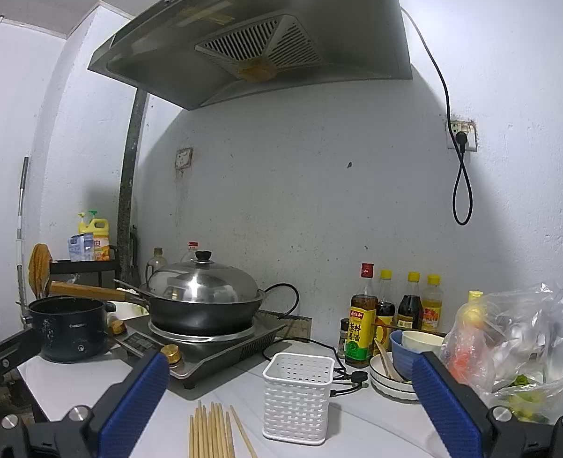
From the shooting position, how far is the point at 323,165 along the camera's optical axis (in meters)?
0.862

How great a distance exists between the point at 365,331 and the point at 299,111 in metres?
0.714

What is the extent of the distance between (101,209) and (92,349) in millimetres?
855

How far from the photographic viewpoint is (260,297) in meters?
0.682

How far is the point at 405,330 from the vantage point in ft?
1.868

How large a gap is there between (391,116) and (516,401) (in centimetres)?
77.9

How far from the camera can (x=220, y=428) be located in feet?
1.215

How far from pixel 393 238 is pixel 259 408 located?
552 millimetres

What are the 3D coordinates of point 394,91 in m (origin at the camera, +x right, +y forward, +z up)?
(0.339, 0.768, 0.435)

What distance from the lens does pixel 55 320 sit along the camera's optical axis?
1.586 ft

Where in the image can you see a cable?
(357,377)

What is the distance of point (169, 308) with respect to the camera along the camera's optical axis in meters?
0.560

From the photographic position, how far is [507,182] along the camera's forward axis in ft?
1.970

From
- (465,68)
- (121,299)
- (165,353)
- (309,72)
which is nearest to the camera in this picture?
(165,353)

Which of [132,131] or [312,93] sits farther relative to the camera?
[132,131]

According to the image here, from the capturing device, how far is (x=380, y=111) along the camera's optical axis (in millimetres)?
786

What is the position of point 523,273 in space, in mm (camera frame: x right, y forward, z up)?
(648, 561, -93)

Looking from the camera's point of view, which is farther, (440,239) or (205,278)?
(440,239)
